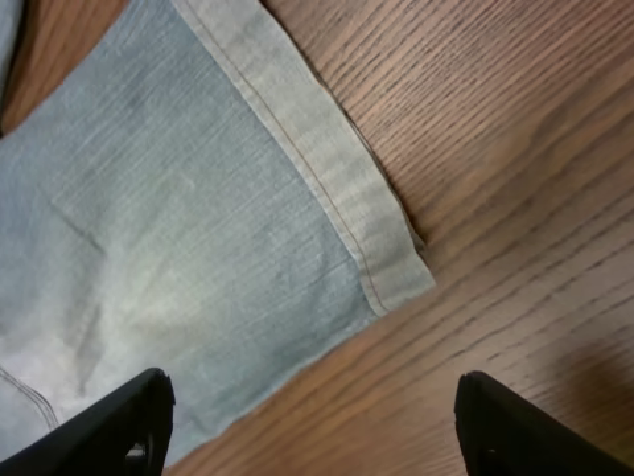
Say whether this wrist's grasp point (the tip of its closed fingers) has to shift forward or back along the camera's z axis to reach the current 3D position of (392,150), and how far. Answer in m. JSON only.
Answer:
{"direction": "forward", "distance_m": 0.105}

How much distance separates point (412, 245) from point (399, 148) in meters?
0.045

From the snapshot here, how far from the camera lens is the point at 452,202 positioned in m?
0.198

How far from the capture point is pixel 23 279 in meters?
0.307

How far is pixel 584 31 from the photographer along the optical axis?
164 mm

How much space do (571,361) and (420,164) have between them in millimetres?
117

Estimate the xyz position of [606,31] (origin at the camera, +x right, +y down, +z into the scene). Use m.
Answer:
(0.110, -0.079, 0.162)

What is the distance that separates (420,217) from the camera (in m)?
0.204

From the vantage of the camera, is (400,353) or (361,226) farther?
(400,353)

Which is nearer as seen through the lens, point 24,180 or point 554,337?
point 554,337

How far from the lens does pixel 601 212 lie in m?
0.180

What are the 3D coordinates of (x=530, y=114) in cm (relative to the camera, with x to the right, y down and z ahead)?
(8.9, -5.1, 17.8)

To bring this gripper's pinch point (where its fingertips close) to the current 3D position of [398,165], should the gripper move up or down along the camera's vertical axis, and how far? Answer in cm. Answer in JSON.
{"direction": "up", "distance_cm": 6.8}

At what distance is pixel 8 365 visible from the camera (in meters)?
0.342

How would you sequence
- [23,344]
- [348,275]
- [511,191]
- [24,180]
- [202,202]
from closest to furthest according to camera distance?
[511,191], [348,275], [202,202], [24,180], [23,344]

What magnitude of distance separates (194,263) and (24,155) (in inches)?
5.30

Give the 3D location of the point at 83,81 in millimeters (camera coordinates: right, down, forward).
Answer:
(-134, -90, 242)

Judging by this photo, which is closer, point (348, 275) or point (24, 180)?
point (348, 275)

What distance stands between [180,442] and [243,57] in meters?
0.251

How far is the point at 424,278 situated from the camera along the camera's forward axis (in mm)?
192

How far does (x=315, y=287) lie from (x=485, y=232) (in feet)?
0.288

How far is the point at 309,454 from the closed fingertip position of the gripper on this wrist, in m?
0.201

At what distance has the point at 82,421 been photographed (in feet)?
0.222

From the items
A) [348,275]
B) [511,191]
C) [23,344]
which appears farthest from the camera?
[23,344]

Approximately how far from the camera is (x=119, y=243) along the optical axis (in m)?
0.269

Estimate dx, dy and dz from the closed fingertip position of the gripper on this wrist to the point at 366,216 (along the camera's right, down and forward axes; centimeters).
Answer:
(2.5, -4.5, 11.0)

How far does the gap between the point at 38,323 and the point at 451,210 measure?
30.4cm
